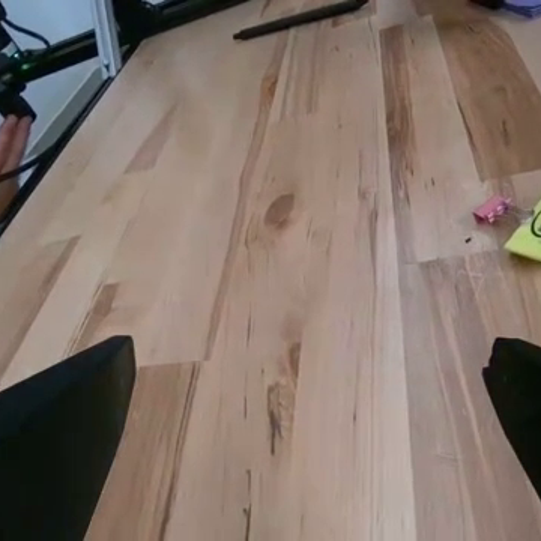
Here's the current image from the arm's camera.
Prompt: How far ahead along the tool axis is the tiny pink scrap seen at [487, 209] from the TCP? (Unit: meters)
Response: 0.129 m

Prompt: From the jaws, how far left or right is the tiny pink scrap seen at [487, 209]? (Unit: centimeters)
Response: 9.2 cm right

